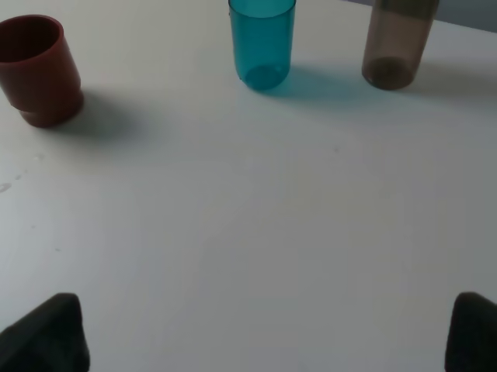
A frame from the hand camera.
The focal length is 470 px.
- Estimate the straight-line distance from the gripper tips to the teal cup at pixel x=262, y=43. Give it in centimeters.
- 31.8 cm
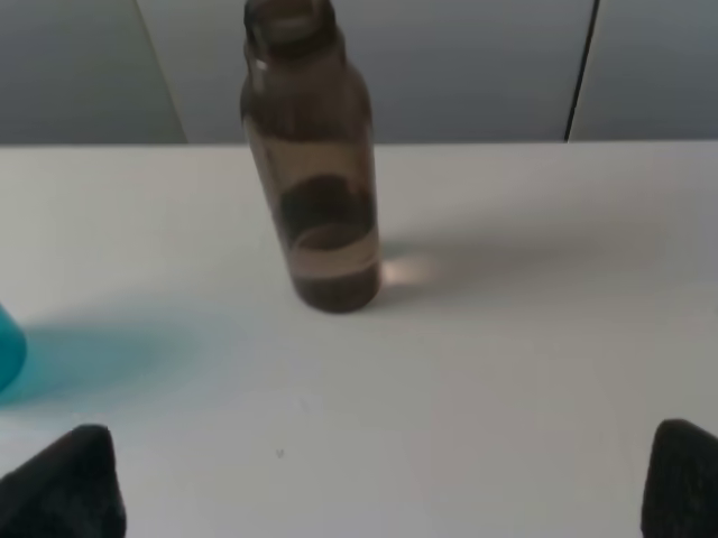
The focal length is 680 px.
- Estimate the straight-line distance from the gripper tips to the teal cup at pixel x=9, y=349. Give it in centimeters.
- 38.2 cm
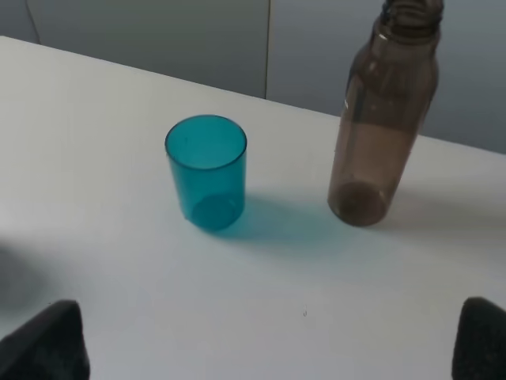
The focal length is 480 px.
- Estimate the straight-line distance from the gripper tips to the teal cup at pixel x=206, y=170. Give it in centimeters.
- 27.9 cm
